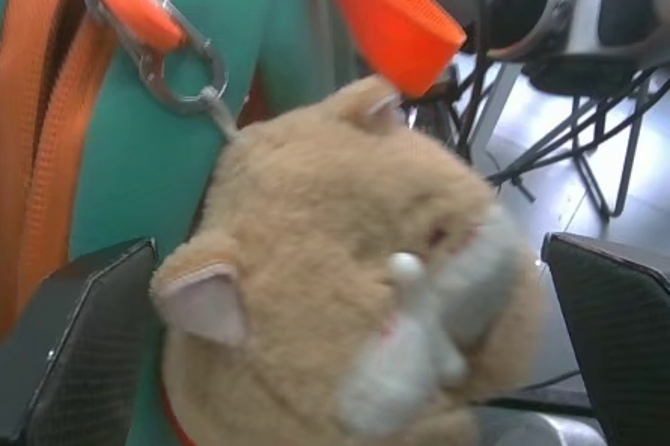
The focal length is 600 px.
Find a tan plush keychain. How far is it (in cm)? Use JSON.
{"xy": [350, 297], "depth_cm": 9.7}
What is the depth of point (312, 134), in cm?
10.9
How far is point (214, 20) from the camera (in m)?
0.11
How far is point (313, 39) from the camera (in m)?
0.14
